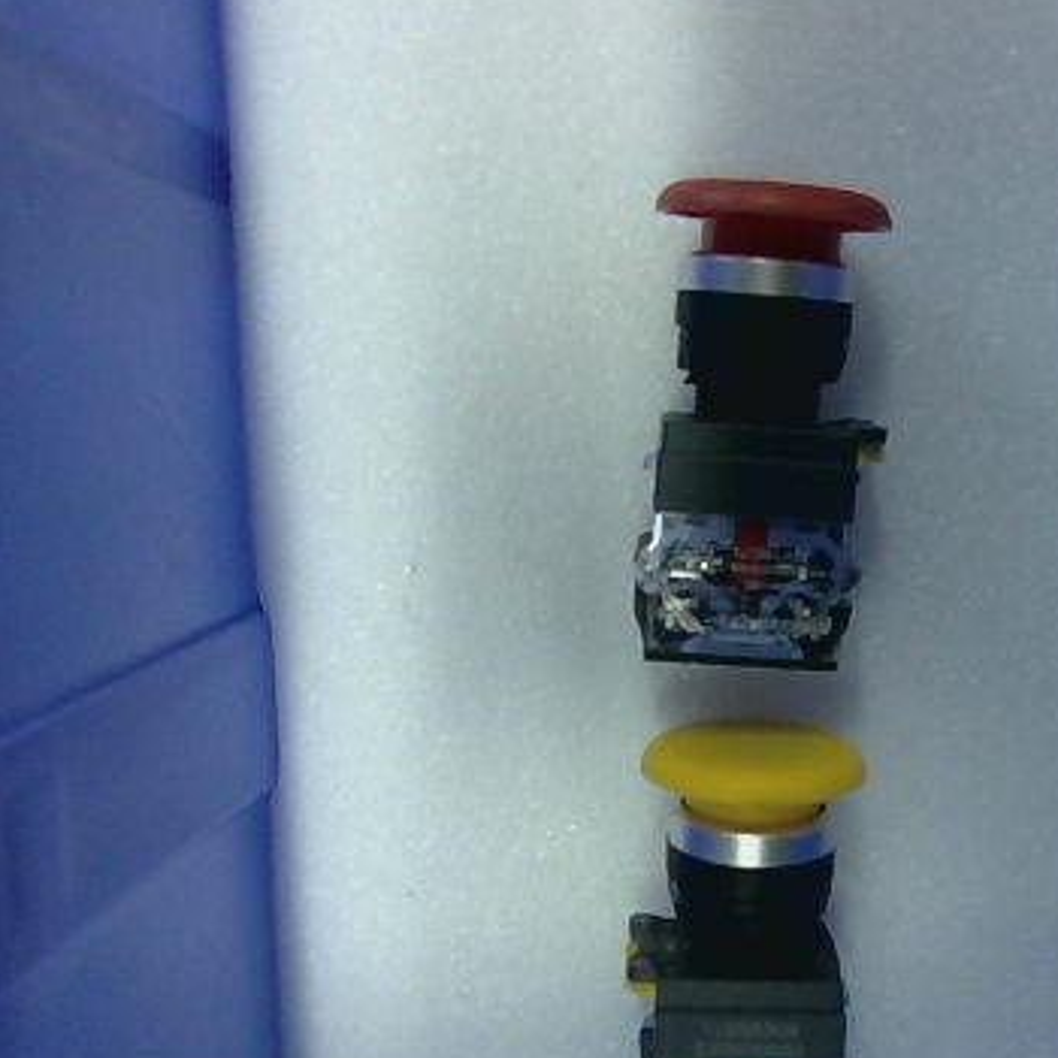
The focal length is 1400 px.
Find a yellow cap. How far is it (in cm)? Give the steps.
Pixel: (739, 775)
Endpoints: (645, 775), (863, 775)
Size in the image = 863 - 645 = 218 px
Real size ≈ 3.7 cm
Distance = focal length * real size / size in the image = 1400 * 3.7 / 218 = 23.8 cm
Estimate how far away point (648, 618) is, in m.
0.23
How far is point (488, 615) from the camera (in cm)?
25.6
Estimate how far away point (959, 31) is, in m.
0.24
